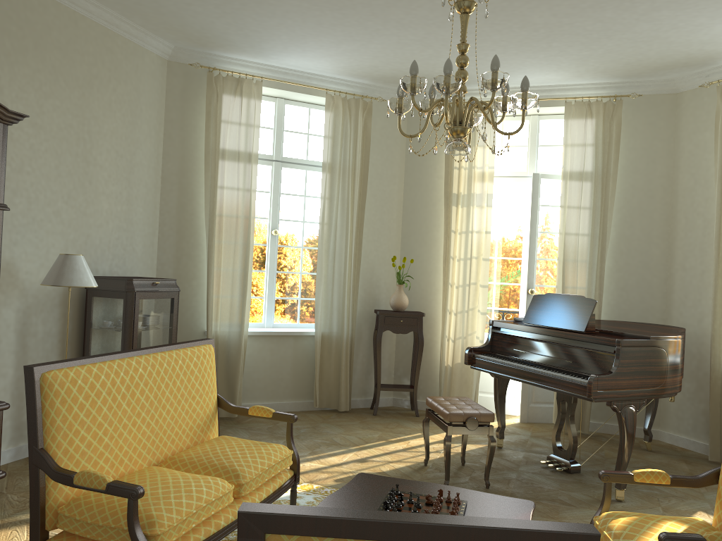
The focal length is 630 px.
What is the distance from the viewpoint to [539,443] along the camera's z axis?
5.90m

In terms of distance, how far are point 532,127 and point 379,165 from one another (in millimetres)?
1767

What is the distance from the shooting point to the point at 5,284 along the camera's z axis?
4.50 m

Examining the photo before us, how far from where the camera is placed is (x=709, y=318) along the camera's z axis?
585cm

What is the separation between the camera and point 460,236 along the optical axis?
22.3 feet

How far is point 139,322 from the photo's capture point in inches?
199

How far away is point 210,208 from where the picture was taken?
6.07 meters

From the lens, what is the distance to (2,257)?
447 centimetres

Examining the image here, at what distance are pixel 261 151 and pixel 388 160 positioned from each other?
143 centimetres

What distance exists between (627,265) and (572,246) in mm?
602

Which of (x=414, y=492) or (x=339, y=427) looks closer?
(x=414, y=492)

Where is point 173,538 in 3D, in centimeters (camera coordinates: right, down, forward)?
(-73, 104, 243)

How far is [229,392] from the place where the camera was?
6.18 meters

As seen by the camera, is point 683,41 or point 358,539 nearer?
point 358,539

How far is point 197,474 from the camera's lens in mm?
3007

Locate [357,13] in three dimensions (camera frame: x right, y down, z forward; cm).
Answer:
(-3, -206, 500)

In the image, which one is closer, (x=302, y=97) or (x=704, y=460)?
(x=704, y=460)

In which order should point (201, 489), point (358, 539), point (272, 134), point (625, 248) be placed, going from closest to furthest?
point (358, 539) < point (201, 489) < point (625, 248) < point (272, 134)

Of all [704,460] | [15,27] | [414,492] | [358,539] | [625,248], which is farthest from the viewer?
[625,248]

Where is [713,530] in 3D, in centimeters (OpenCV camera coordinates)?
(142, 105, 252)

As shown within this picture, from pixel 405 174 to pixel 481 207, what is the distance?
1015 millimetres

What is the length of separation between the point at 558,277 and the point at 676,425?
5.95 ft

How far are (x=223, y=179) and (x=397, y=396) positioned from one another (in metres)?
3.12
